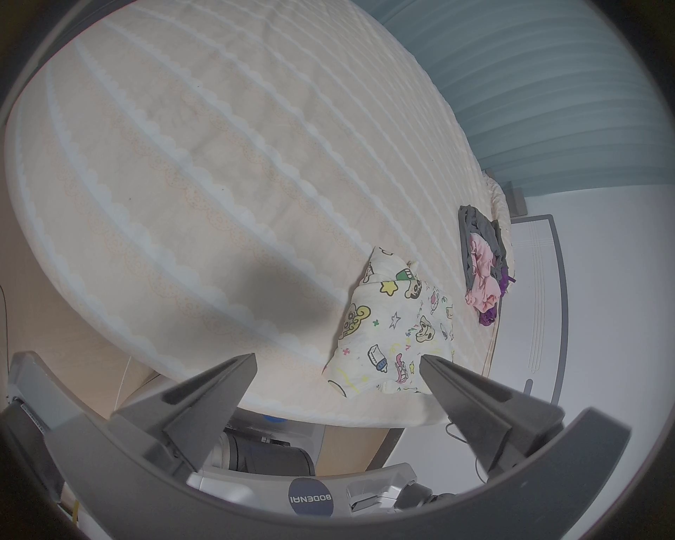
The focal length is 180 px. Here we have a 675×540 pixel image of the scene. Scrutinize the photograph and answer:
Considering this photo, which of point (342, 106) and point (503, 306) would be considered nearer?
point (342, 106)

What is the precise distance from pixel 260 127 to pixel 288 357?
0.863 feet

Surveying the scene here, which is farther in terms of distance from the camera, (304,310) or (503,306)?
(503,306)

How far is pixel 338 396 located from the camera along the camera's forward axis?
8.54 inches

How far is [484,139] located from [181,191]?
1.754 meters

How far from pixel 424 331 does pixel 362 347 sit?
0.437 ft

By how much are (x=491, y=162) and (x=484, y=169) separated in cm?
9.9

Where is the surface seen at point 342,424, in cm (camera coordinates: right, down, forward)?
(0.9, 24.4, 23.4)

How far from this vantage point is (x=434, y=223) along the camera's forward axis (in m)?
0.384

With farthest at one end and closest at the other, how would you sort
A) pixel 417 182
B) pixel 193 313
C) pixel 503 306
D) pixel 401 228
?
pixel 503 306, pixel 417 182, pixel 401 228, pixel 193 313

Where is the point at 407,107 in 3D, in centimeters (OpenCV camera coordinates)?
(19.7, -45.1, 38.0)

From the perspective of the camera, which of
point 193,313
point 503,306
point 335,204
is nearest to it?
point 193,313

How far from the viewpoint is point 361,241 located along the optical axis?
24.7 centimetres

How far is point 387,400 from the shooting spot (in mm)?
278

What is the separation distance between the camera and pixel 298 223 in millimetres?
195

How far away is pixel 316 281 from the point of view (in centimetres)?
20.5

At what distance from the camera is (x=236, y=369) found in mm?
73

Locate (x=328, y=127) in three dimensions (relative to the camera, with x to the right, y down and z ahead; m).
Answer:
(-0.011, -0.207, 0.224)

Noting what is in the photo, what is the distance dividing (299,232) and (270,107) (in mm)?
171

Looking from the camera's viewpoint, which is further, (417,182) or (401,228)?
(417,182)

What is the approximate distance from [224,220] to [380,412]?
37.1 centimetres

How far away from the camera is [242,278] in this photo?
6.27 inches

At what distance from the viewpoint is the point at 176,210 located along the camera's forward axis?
0.125 m
